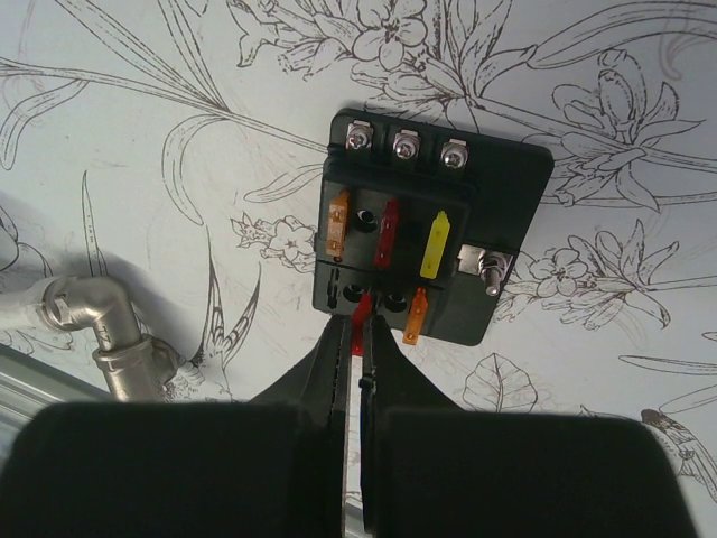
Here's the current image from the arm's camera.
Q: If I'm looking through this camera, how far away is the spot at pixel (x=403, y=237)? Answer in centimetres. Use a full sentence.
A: The distance between the camera and the spot at pixel (x=403, y=237) comes out to 14.2 centimeters.
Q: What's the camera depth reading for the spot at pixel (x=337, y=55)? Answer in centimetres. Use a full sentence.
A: The spot at pixel (x=337, y=55) lies at roughly 13.2 centimeters from the camera.
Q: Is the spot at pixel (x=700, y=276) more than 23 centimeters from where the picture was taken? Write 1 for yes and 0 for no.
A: 0
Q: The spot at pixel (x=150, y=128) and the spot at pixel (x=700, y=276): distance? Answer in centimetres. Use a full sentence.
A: The 3D distance between the spot at pixel (x=150, y=128) and the spot at pixel (x=700, y=276) comes to 20.1 centimeters.
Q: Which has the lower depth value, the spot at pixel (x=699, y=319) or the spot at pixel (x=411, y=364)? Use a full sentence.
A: Of the spot at pixel (x=411, y=364) and the spot at pixel (x=699, y=319), the one nearer the lens is the spot at pixel (x=411, y=364).
